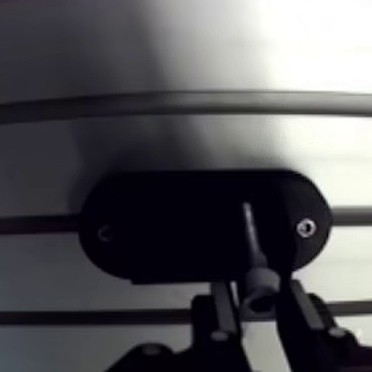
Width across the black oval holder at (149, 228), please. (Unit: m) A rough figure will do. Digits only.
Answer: 0.05
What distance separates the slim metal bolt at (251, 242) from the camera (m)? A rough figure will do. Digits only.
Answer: 0.18
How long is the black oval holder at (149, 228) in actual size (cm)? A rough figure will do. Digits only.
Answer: 10
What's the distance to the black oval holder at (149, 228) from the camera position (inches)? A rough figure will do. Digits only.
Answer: 8
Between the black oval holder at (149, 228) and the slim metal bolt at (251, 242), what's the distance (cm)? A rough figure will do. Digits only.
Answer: 4
